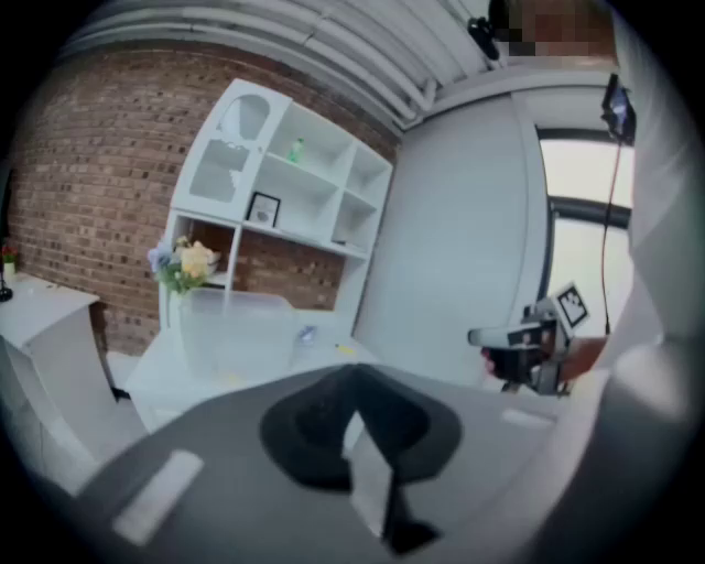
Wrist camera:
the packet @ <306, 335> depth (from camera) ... 31.8 in
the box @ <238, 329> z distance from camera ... 15.4 in
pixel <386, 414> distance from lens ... 2.8 in
